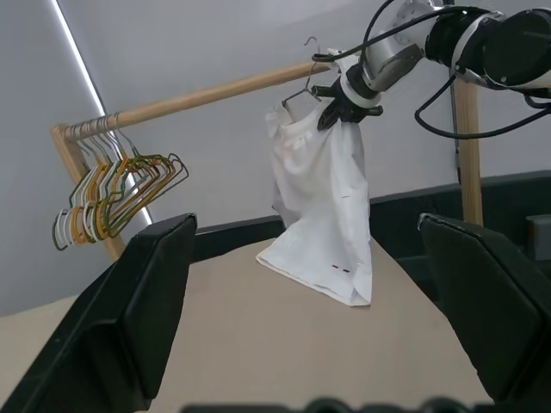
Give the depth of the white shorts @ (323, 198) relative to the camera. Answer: roughly 61 centimeters
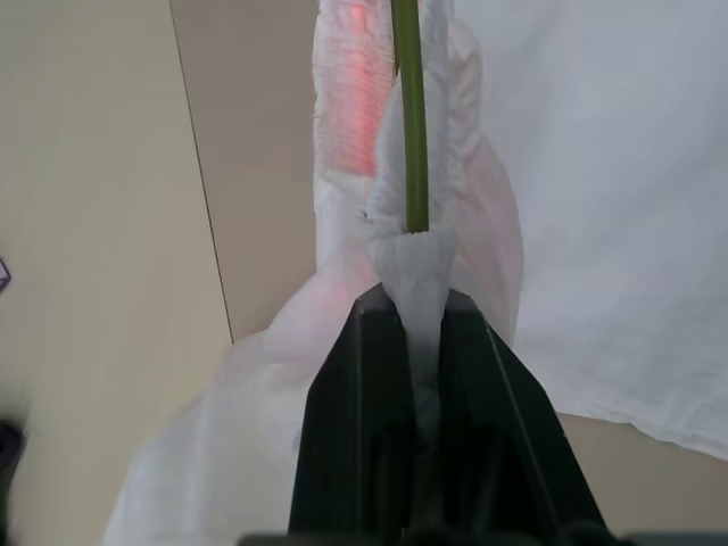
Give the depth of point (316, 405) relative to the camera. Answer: roughly 6 centimeters
